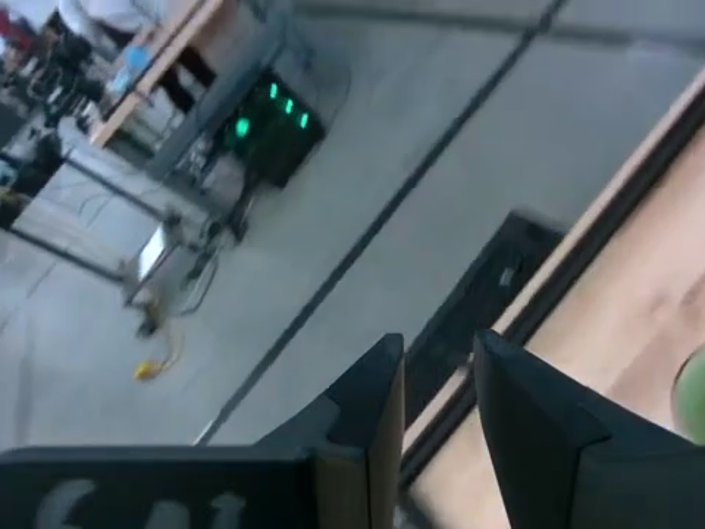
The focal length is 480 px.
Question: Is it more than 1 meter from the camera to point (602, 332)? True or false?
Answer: False.

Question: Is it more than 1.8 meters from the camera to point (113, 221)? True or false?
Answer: True.

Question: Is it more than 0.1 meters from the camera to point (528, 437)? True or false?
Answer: False.

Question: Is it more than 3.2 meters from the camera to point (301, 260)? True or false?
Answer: False.

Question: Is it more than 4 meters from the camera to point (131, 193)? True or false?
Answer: False.

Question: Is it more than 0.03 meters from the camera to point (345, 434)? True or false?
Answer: True.

